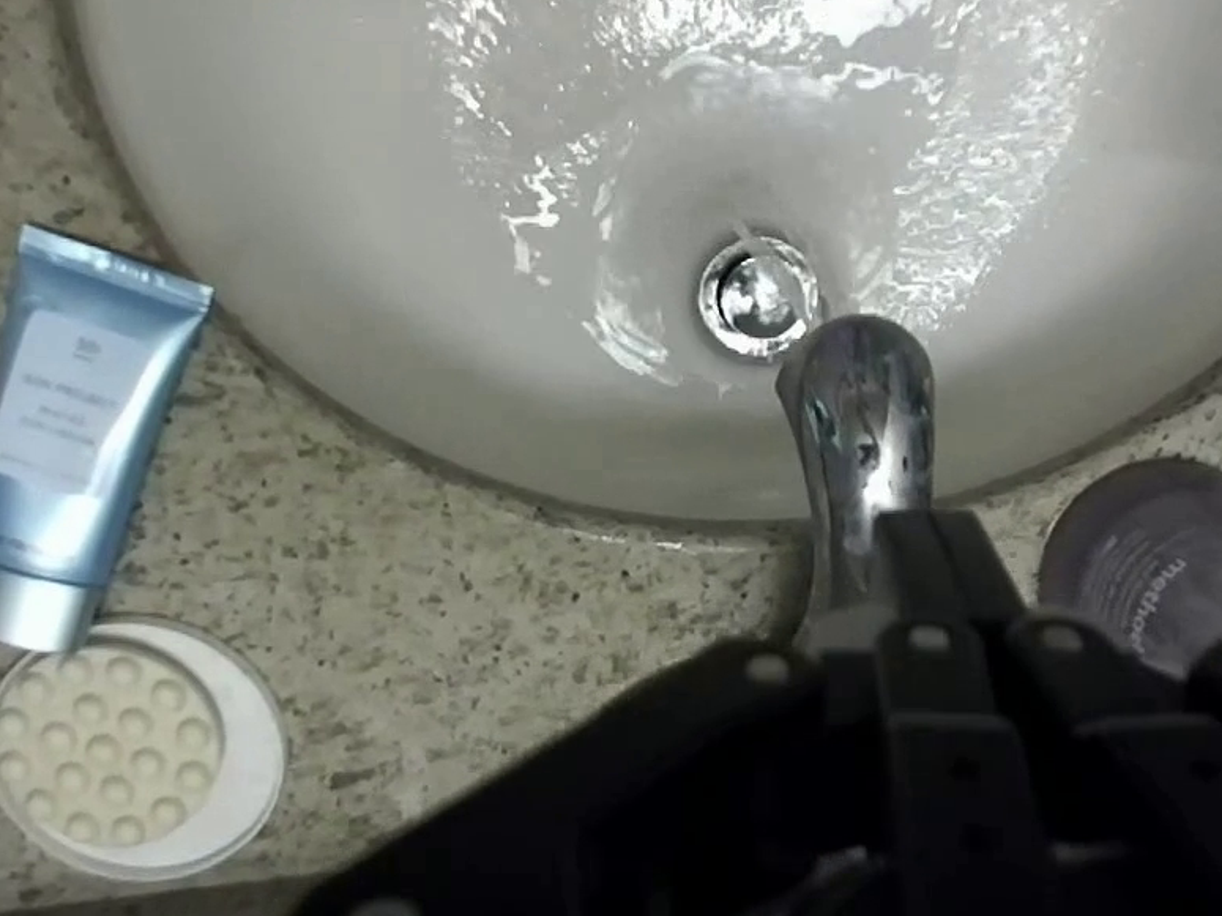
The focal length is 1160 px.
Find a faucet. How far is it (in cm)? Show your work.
Position in the image: (853, 383)
Edges: (805, 474), (931, 460)
Size in the image = √((931 - 805)² + (474 - 460)²) = 127 px
Actual size ≈ 3.4 cm
Distance from the camera = focal length × actual size / size in the image = 1160 × 3.4 / 127 = 31.1 cm
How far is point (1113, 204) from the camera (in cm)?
36.6
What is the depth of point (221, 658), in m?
0.362
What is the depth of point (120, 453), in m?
0.334
